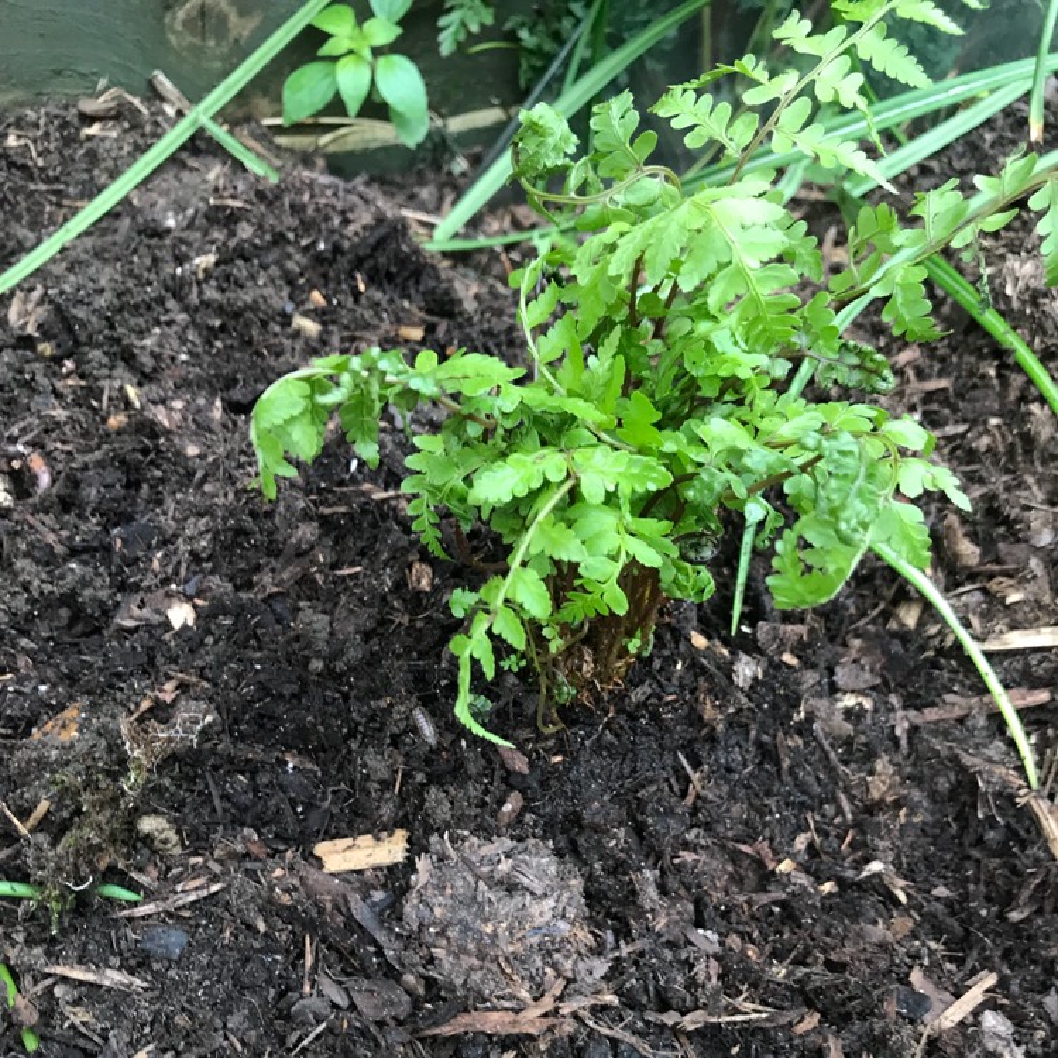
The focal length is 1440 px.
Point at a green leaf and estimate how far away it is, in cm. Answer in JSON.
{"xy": [404, 96], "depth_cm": 53.2}
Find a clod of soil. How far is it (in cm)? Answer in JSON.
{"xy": [501, 919], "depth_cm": 41.5}
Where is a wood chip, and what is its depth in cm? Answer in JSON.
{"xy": [494, 1024], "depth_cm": 40.4}
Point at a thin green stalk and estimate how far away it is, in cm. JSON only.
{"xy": [969, 651], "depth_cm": 46.3}
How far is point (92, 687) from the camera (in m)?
0.443
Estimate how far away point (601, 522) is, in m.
0.360
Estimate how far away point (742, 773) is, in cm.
45.7
